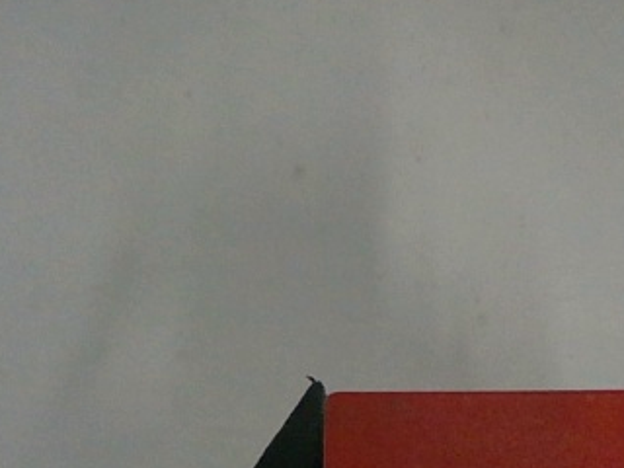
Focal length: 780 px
how far is the spot at pixel (231,439) from the white tabletop near (353,49) in real life
Give it in cm.
=> 12.3
Could you figure out which of the spot at pixel (507,303) and the white tabletop near (353,49) is farther away?
=> white tabletop near (353,49)
depth of the spot at pixel (231,439)
Give it in cm.
=> 16.5
